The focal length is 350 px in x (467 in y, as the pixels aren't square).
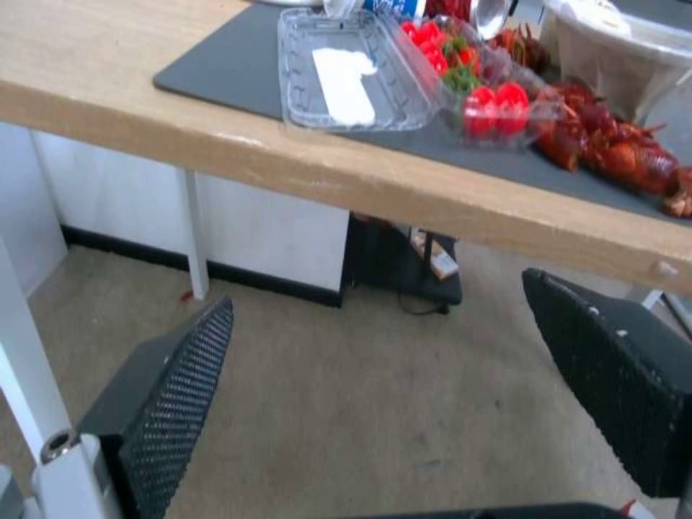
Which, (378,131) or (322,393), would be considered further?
(322,393)

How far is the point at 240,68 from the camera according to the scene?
274 millimetres

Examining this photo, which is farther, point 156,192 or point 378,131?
point 156,192

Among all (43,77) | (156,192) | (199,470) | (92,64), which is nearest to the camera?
(43,77)

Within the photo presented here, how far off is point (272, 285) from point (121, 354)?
0.443 metres

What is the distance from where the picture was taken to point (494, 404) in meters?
1.042

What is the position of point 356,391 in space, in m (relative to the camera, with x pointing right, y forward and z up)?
(0.024, 0.983, -0.259)

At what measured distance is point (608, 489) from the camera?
36.81 inches

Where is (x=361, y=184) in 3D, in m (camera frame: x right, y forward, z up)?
(0.008, 0.208, 0.038)

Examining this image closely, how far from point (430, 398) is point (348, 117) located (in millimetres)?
886

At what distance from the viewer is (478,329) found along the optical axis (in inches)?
47.99

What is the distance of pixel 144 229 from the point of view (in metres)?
1.091

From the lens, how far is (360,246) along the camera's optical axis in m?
1.255

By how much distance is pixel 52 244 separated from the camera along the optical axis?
3.434 ft

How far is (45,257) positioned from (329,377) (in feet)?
2.947

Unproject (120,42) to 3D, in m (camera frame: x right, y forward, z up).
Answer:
(-0.182, 0.272, 0.136)

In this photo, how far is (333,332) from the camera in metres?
1.093

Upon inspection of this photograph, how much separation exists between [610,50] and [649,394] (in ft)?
0.971

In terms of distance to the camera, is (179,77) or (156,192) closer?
(179,77)

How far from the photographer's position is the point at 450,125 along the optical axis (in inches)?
9.16

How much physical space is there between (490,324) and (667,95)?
1.040 metres

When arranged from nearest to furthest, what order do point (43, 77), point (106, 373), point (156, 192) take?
point (43, 77) < point (106, 373) < point (156, 192)

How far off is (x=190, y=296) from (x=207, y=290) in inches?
2.01
